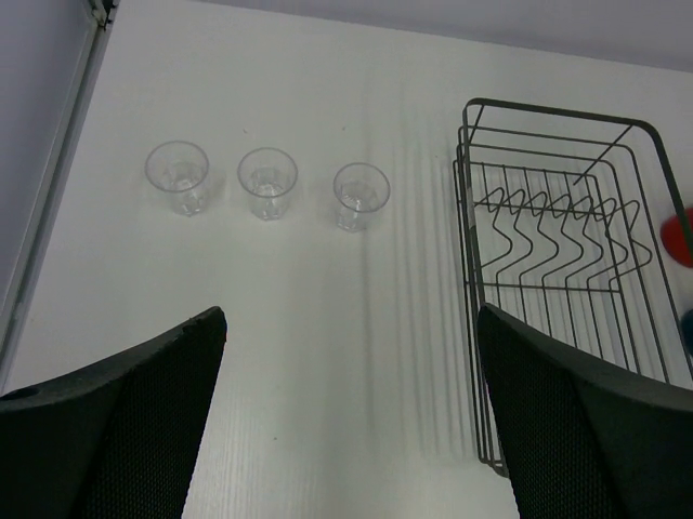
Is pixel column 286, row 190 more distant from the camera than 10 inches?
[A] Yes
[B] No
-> A
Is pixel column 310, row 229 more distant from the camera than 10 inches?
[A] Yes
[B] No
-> A
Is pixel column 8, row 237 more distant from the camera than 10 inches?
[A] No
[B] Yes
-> B
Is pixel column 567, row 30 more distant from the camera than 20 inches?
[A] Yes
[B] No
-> A
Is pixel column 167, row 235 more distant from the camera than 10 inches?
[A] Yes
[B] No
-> A
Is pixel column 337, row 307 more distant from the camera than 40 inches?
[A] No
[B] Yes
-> A
